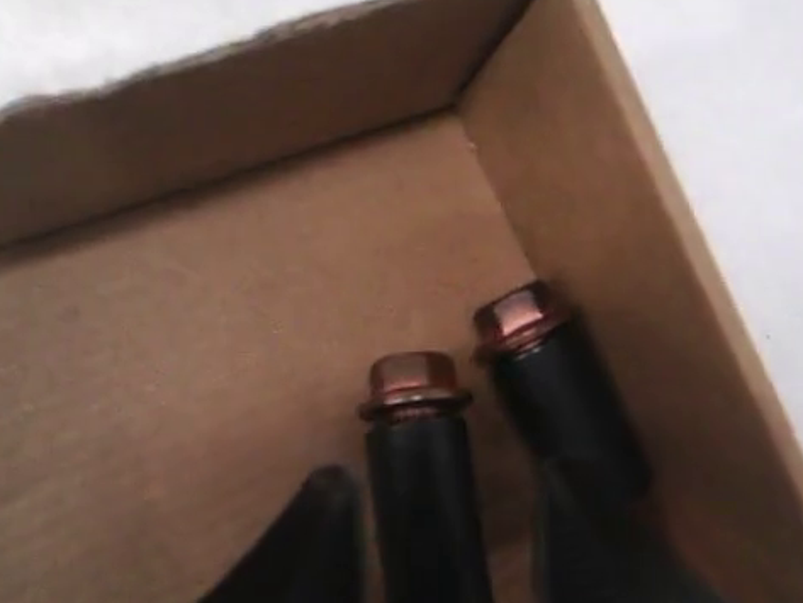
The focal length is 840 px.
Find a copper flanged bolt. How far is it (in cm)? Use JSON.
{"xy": [518, 308], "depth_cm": 15.2}
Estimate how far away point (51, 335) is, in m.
0.151
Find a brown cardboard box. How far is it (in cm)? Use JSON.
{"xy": [134, 354], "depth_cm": 15.4}
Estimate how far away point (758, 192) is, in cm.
19.8
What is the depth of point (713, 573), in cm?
15.4
